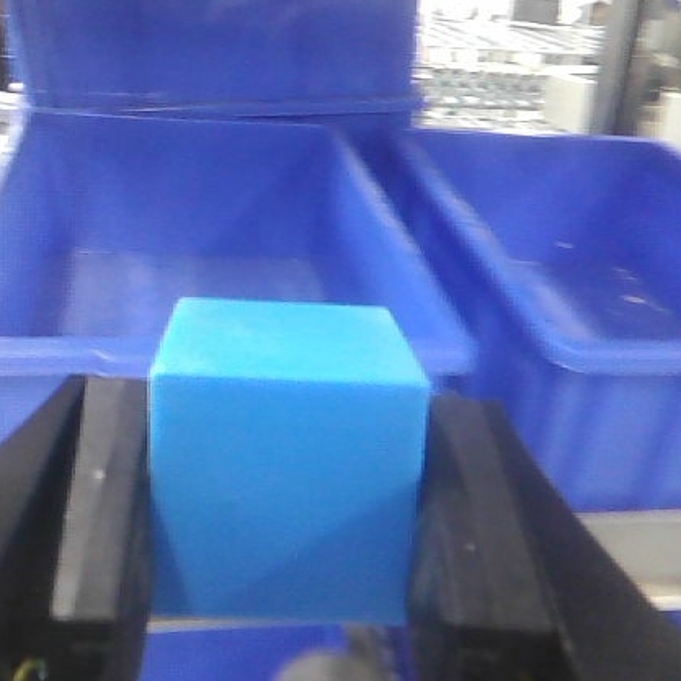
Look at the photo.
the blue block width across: 4 centimetres
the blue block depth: 10 centimetres
